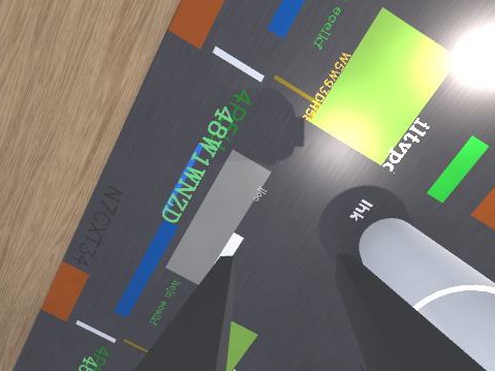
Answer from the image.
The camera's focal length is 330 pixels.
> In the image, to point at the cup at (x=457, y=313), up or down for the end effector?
Down.
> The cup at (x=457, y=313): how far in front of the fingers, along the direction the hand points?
0.057 m.
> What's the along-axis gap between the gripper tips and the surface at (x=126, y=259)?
0.134 m.
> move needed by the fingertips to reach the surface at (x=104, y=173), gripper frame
0.137 m left, 0.006 m up and 0.135 m forward.
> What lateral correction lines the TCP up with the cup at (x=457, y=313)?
0.118 m right.
